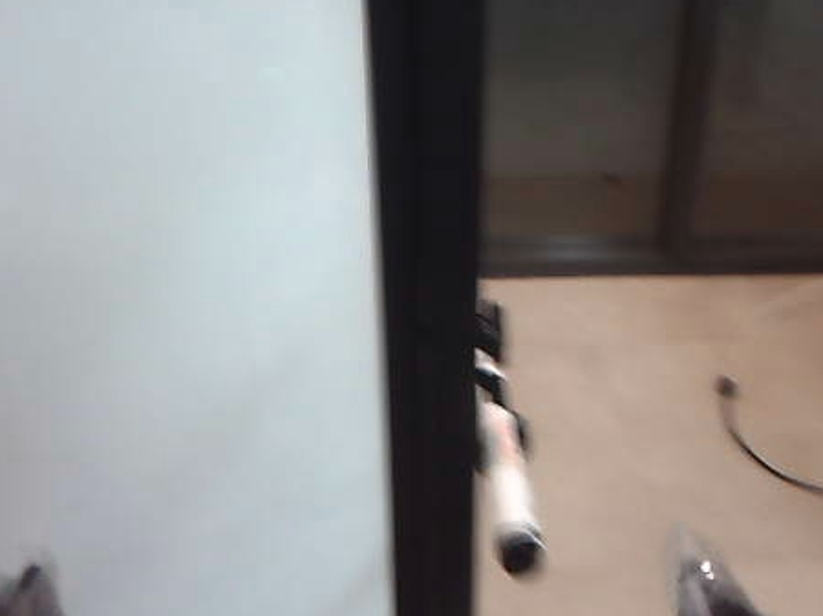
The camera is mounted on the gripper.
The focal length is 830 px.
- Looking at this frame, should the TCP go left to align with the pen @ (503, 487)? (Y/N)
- N
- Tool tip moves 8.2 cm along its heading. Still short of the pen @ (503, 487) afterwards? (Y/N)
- Y
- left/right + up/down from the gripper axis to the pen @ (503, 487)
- 2.9 cm to the right / 15.3 cm down
